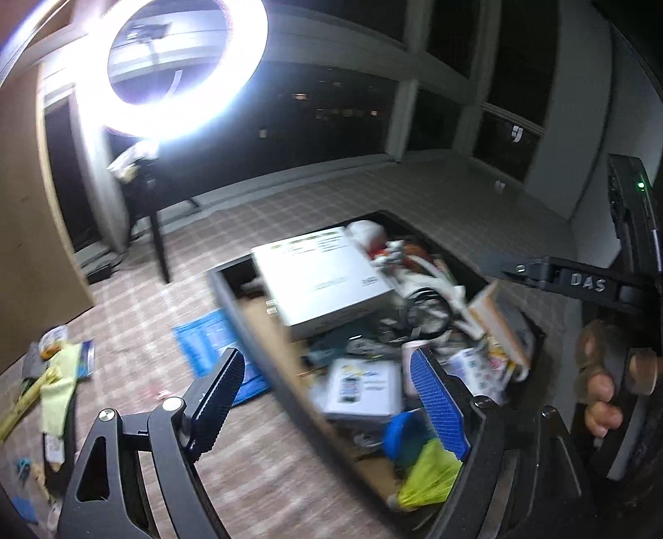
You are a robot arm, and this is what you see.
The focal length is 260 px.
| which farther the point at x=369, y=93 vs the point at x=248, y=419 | point at x=369, y=93 |
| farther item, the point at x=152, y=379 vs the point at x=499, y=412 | point at x=152, y=379 |
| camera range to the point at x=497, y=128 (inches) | 39.0 |
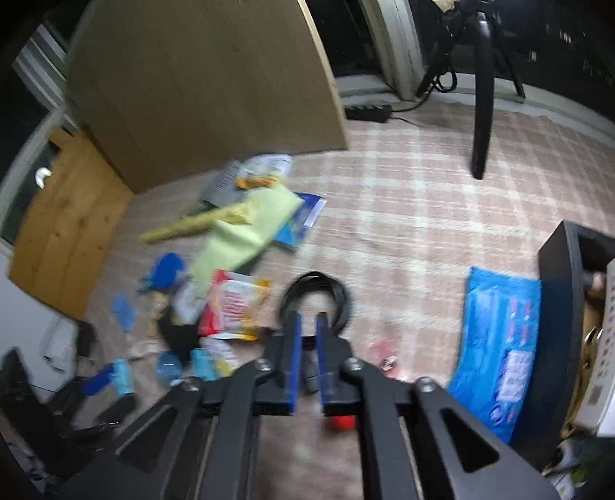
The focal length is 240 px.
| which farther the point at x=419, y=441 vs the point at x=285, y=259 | point at x=285, y=259 |
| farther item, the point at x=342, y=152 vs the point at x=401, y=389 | point at x=342, y=152 |
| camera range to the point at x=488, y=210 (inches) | 6.0 |
